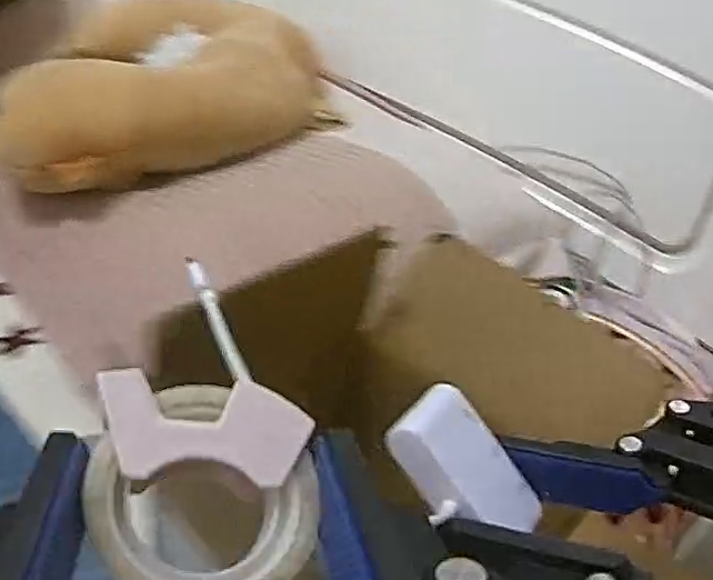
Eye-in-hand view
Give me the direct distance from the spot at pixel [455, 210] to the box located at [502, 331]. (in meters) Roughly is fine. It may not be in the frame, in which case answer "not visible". 0.22
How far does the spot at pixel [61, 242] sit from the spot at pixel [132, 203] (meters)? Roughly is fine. 0.06
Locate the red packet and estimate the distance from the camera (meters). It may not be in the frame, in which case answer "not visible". not visible
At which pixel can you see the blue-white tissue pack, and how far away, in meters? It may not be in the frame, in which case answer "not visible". not visible
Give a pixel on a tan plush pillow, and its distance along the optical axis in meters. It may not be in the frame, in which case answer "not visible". [158, 87], 0.50 m
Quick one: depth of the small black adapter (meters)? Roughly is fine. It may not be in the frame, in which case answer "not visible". not visible
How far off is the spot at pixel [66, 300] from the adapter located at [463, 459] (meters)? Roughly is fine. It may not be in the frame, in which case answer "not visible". 0.36
